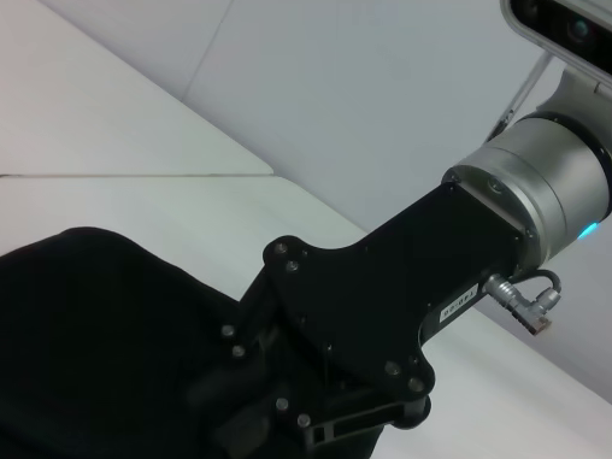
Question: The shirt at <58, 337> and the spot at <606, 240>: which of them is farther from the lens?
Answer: The spot at <606, 240>

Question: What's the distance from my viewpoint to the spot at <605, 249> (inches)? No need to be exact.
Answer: Around 33 in

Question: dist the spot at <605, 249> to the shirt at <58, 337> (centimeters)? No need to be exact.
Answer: Around 65 cm

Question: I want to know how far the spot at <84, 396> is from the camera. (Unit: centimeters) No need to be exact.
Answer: Around 33 cm

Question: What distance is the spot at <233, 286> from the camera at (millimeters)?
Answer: Around 560 mm

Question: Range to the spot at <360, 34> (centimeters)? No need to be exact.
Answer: Around 90 cm

